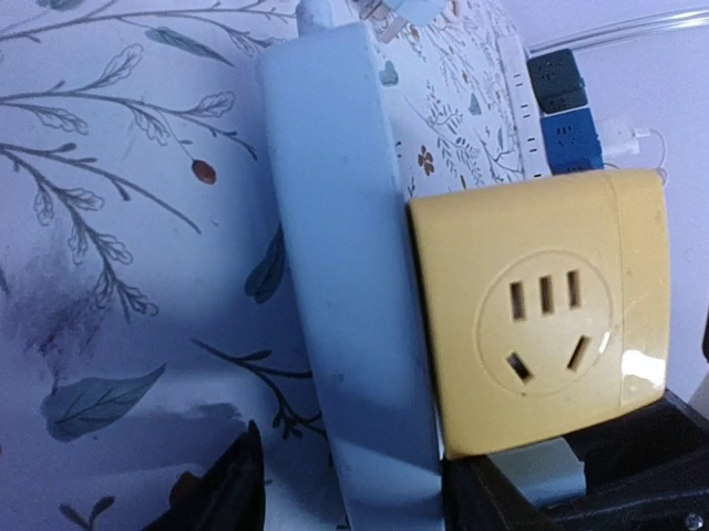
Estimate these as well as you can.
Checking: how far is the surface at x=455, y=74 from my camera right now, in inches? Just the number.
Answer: 9.9
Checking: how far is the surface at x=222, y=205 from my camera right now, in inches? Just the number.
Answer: 3.9
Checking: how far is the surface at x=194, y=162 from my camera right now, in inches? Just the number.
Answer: 3.6
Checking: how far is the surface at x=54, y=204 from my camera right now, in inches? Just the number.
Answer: 2.5
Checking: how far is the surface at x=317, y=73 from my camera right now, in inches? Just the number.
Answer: 2.8
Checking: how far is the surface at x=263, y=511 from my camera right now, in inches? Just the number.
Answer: 3.5
